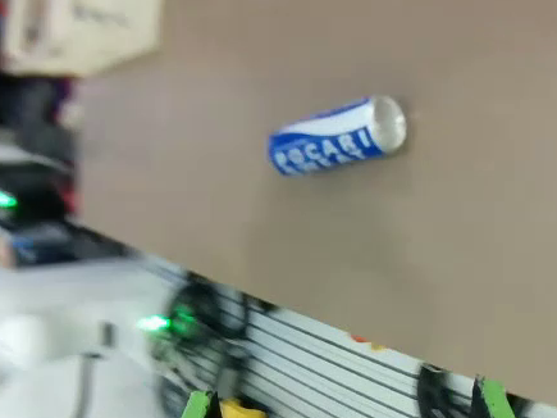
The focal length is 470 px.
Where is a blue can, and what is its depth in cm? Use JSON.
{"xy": [363, 130], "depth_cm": 38.3}
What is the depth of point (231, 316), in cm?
83.4
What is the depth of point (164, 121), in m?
0.688
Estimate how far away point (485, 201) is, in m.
0.371
